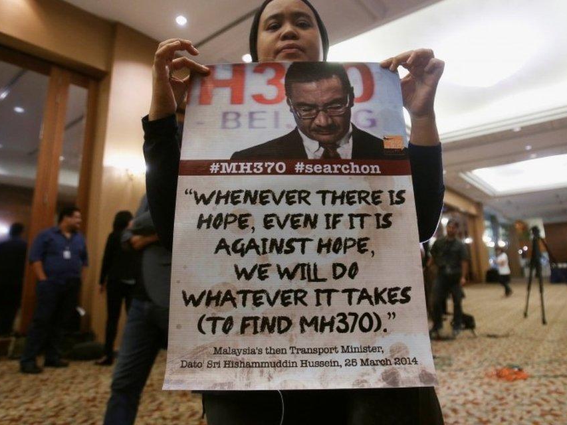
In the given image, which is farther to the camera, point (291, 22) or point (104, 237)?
point (104, 237)

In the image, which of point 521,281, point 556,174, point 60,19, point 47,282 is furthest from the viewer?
point 521,281

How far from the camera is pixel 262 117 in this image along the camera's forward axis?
1.96 feet

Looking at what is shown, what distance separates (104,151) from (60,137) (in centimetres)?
54

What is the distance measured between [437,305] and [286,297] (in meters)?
3.93

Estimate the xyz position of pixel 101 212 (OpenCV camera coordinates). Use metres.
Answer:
(-2.06, 0.00, 3.92)

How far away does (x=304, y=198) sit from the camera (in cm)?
56

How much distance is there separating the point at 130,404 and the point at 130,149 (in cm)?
371

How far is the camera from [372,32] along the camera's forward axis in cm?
462

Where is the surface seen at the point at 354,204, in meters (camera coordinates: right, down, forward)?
(0.12, -0.01, 0.56)

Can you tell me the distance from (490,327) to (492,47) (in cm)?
388

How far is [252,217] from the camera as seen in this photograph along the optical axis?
1.82ft

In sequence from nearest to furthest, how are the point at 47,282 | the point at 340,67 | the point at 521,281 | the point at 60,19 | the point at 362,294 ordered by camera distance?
the point at 362,294 → the point at 340,67 → the point at 47,282 → the point at 60,19 → the point at 521,281

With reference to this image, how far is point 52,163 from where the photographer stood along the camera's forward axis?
392 centimetres

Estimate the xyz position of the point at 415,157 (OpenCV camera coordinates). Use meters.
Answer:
(0.24, -0.10, 0.62)

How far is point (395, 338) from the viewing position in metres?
0.51

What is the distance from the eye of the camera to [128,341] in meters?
1.15

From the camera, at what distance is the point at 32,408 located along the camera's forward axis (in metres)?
1.99

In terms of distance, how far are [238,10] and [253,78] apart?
3946 mm

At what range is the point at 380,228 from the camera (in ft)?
1.80

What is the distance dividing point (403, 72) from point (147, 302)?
17.8 feet

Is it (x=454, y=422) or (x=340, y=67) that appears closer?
(x=340, y=67)
